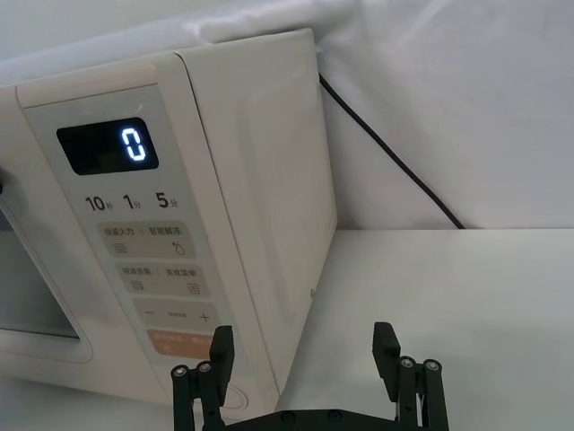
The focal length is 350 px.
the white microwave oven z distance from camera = 17.5 centimeters
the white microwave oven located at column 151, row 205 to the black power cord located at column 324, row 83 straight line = 29.7 centimeters
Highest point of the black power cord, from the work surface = 18.9 centimeters
